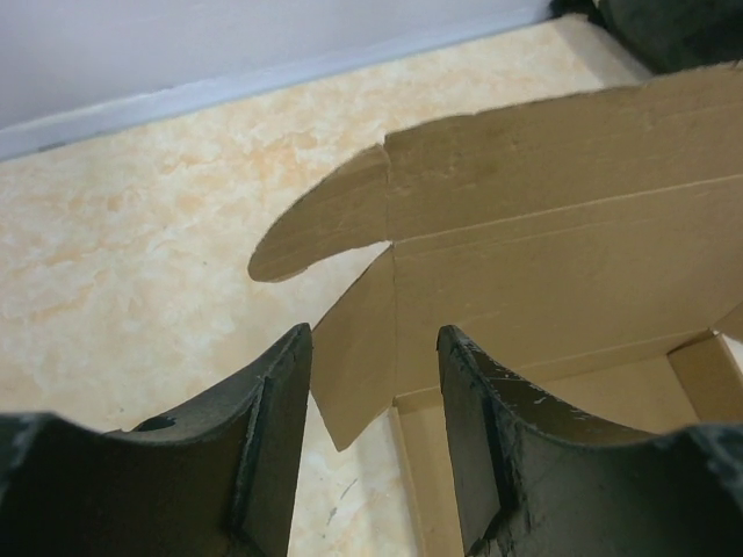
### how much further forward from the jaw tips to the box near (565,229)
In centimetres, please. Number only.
6.5

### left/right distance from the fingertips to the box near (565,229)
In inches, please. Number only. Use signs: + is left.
-3.2

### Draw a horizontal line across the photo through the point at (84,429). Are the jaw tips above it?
yes

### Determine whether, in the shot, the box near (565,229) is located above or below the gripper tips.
above

